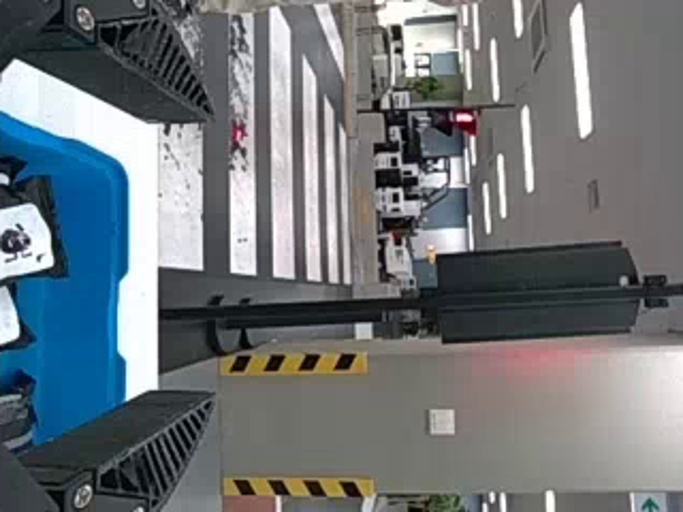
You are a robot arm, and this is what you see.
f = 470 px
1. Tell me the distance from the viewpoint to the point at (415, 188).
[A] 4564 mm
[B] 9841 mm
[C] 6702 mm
[C] 6702 mm
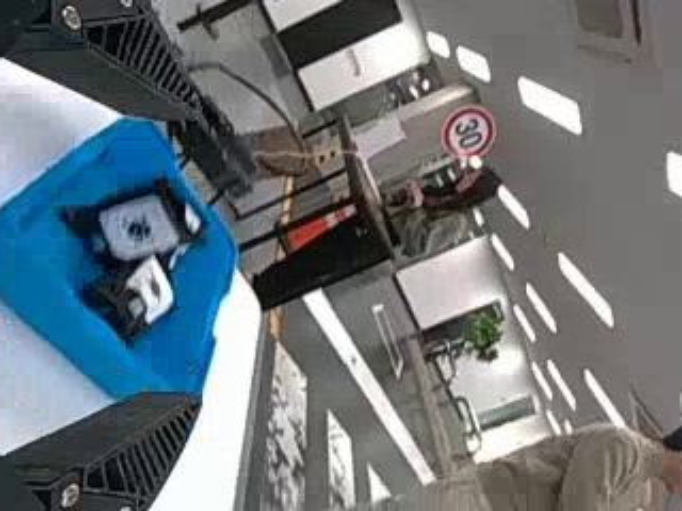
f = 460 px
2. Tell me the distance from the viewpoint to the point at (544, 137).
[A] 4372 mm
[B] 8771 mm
[A] 4372 mm
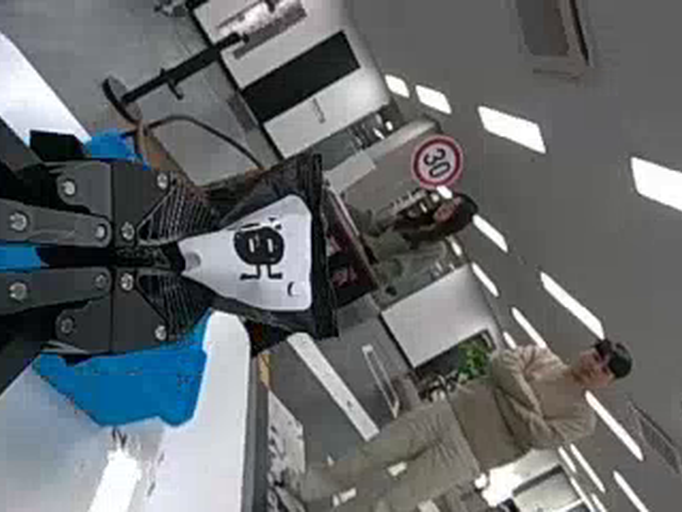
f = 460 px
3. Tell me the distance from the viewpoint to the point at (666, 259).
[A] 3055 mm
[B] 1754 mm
[A] 3055 mm
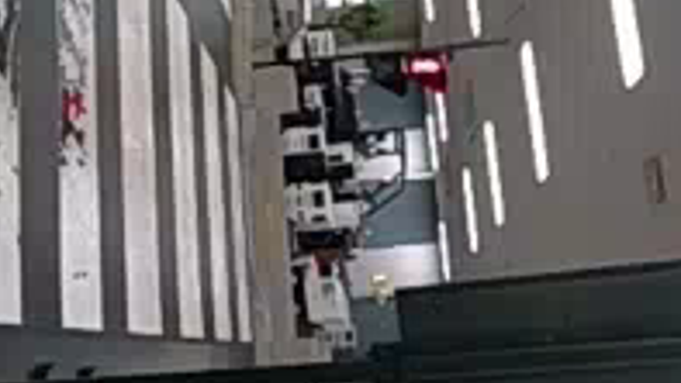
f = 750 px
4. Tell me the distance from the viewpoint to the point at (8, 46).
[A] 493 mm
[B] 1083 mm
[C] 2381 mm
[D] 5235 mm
[C] 2381 mm
